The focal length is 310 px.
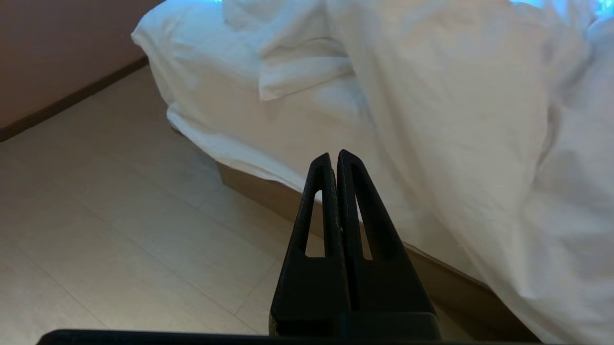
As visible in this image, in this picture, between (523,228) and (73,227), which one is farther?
(73,227)

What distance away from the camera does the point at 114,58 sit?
3.944 ft

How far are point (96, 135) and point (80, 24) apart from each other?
0.38 meters

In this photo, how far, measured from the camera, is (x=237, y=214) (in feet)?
2.96

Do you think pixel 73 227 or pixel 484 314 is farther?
pixel 73 227

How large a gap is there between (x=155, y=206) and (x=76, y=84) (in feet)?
2.11

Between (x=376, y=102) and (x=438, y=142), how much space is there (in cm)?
9.3

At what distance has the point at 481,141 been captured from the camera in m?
0.34

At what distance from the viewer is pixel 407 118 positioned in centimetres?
35.9

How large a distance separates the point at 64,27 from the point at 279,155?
3.205 feet

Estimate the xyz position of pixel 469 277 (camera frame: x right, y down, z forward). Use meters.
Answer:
(0.286, 0.181, 0.543)

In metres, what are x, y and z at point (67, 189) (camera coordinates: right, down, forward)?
(-0.774, 0.046, 0.995)

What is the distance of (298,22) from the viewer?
0.50 meters

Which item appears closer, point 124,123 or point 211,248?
point 211,248

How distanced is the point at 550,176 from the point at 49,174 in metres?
1.33

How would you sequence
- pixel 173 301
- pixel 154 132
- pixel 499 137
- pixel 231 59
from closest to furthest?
pixel 499 137
pixel 231 59
pixel 173 301
pixel 154 132

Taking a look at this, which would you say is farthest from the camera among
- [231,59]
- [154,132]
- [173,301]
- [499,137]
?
[154,132]

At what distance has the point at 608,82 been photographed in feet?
1.29

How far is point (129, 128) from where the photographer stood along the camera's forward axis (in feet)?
3.60

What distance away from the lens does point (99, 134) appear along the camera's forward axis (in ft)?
3.60

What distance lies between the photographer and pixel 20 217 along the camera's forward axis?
37.64 inches

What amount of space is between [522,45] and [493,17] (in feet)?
0.17

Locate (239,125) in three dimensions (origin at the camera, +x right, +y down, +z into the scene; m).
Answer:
(-0.147, -0.108, 0.676)
